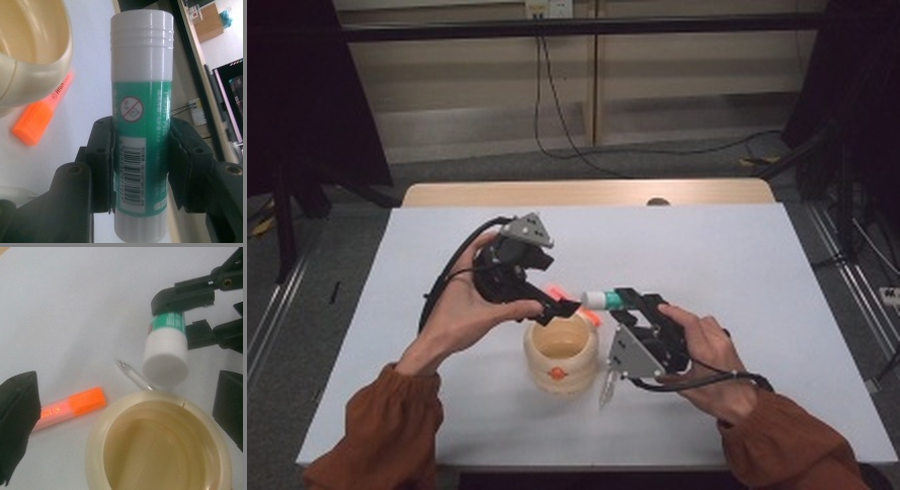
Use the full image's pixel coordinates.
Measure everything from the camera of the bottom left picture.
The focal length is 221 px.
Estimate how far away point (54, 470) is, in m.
0.230
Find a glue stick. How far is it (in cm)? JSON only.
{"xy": [166, 348], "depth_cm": 15.1}
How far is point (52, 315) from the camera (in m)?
0.326
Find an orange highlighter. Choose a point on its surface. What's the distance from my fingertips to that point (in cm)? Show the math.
Where the fingertips would meet: pixel (124, 383), depth ≈ 11.4 cm
Orange highlighter: pixel (71, 408), depth ≈ 24.8 cm
Ahead = object depth - fingertip depth = 24.8 - 11.4 = 13.4 cm
Right of the fingertips ≈ -4.8 cm
Down from the fingertips ≈ 3.7 cm
Distance = √(ahead² + right² + down²) = √(13.4² + (-4.8)² + 3.7²) = 14.7 cm
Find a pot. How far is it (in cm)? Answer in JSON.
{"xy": [159, 444], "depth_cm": 24.1}
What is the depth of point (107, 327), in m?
0.318
